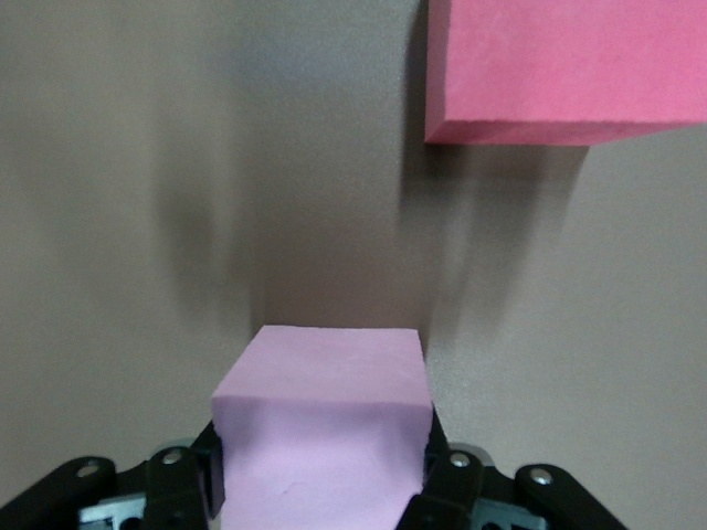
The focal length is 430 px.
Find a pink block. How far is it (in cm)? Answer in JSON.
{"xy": [323, 411], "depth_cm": 11.9}
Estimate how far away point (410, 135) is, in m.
0.158
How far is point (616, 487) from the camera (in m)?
0.180
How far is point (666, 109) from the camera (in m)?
0.094
